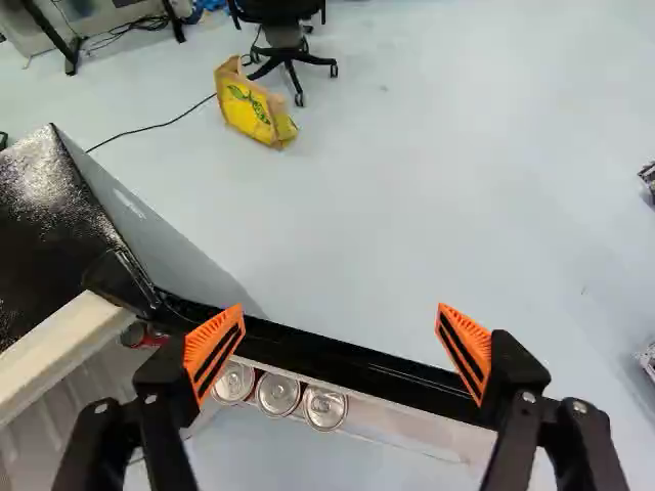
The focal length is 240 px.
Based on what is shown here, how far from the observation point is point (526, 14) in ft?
6.960

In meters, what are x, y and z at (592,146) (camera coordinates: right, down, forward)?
(1.559, -0.684, 1.449)

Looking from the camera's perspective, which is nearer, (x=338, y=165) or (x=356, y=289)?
(x=356, y=289)

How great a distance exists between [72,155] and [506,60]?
2604 millimetres

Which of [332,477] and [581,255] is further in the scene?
[581,255]

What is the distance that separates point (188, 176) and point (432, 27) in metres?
2.297

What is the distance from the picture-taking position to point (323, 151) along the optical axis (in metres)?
1.431

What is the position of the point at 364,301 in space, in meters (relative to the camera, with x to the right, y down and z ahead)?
(0.119, 0.190, 1.067)

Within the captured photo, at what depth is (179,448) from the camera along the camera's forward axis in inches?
3.39

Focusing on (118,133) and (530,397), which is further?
(118,133)

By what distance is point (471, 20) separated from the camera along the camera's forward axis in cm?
204.6

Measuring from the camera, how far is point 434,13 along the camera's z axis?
82.66 inches

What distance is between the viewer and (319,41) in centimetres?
191.8

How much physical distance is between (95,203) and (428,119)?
5.664ft

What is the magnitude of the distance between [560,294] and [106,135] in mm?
2654

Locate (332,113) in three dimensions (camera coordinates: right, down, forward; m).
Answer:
(-0.036, -0.936, 1.566)

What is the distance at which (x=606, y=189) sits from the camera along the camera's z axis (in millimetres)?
1323

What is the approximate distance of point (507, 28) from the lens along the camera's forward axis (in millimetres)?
2004

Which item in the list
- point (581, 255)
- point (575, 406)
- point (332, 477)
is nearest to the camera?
point (575, 406)

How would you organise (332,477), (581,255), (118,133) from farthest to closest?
1. (118,133)
2. (581,255)
3. (332,477)

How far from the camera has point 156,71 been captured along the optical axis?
1.767 meters

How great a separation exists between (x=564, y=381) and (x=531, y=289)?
37.1 centimetres

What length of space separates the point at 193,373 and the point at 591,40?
139.22 inches
